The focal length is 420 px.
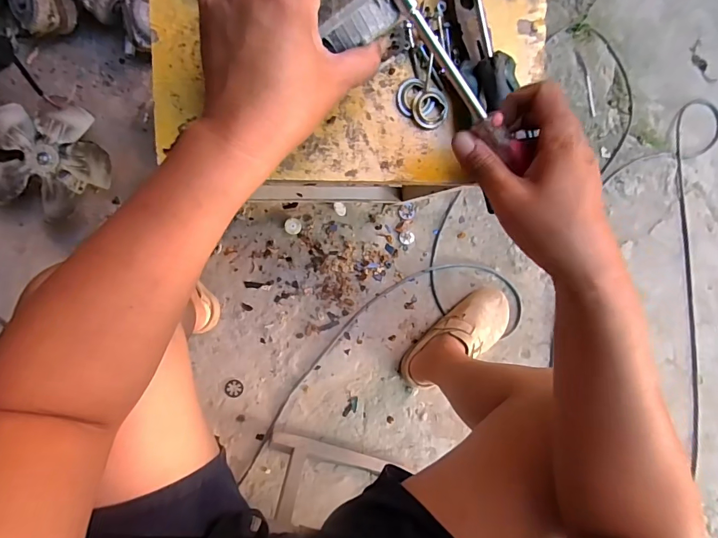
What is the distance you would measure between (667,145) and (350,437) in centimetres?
90.6

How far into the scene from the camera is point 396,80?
358 mm

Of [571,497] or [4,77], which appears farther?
[4,77]

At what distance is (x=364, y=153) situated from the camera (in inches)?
14.18

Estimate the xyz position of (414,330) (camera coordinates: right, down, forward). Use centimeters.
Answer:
(10.9, 12.0, 81.9)

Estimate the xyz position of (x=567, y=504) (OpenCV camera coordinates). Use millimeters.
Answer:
(156, 176, 313)

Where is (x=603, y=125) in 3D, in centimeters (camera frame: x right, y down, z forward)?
(49.9, -29.4, 85.6)

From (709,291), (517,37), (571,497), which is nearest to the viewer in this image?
(571,497)

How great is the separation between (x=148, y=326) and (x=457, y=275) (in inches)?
26.35

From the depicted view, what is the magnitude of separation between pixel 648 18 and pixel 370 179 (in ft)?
3.09

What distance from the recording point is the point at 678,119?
2.989ft

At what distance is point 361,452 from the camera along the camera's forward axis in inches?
31.91

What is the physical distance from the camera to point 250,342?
76.3 centimetres

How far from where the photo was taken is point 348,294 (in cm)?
79.2

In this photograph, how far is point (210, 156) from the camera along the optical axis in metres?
0.23

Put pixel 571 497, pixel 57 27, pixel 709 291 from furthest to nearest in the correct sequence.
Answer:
pixel 709 291 → pixel 57 27 → pixel 571 497

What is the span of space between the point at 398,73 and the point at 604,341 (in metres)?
0.26

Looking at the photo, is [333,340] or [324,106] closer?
[324,106]

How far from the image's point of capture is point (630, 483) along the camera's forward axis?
272 millimetres

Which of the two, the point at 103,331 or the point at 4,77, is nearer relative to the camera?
the point at 103,331

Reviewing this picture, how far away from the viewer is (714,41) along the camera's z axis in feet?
3.04

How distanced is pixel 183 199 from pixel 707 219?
1085 millimetres

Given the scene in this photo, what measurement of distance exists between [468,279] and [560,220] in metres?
0.60
